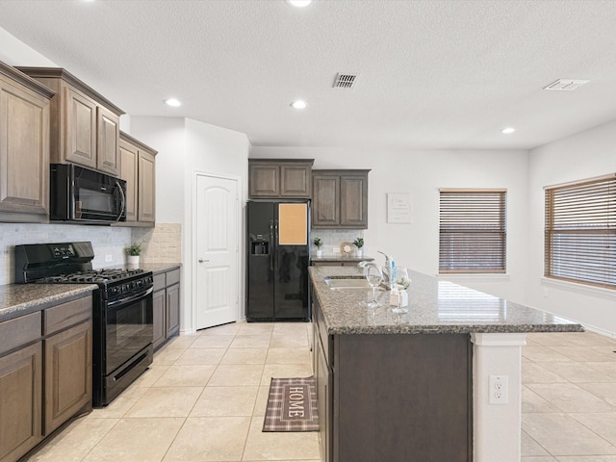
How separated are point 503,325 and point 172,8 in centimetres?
254

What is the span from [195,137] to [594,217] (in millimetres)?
5234

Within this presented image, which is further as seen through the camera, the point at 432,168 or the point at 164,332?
the point at 432,168

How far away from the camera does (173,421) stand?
2332 millimetres

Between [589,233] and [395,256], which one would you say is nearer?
[589,233]

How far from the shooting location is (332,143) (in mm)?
5434

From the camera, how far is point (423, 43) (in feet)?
8.27

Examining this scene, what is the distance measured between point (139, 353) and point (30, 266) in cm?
108

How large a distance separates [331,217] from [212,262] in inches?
75.7

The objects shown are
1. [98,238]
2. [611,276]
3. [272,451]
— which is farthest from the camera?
[611,276]

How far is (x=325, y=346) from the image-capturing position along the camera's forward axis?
1749 millimetres

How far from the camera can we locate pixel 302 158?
560 cm

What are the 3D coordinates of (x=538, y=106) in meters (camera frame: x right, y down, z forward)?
(2.50, -1.35, 3.75)

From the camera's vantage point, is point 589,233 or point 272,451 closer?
point 272,451

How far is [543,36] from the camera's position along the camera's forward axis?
2.40 m

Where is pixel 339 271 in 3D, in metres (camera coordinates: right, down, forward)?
(0.30, 0.39, 3.29)

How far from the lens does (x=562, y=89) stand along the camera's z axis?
130 inches

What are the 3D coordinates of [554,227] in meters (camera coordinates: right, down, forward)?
(3.71, -0.05, 5.20)

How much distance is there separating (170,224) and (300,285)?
188 cm

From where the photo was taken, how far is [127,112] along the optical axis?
4.09 metres

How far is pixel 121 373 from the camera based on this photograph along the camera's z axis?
2.67 metres

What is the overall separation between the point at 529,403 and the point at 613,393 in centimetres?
81

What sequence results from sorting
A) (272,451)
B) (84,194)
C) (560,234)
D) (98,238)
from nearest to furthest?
(272,451), (84,194), (98,238), (560,234)
